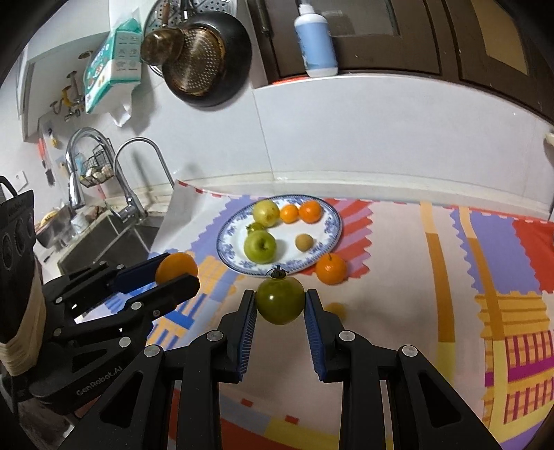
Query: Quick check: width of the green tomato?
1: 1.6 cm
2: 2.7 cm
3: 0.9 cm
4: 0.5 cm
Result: 2: 2.7 cm
